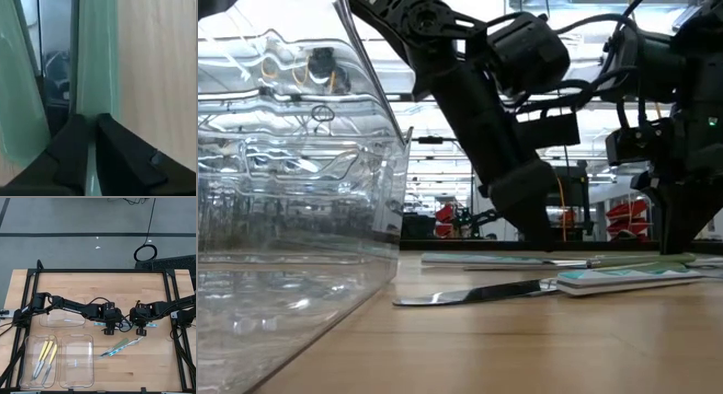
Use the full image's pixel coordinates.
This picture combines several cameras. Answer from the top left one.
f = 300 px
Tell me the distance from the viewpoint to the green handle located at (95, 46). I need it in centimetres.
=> 9.2 centimetres
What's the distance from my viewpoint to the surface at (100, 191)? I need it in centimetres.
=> 10.1 centimetres
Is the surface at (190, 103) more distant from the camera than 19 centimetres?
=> No
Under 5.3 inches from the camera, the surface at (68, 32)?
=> Yes
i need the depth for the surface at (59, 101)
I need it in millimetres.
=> 97 millimetres
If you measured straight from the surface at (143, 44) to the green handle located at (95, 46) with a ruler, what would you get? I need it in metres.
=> 0.015 metres
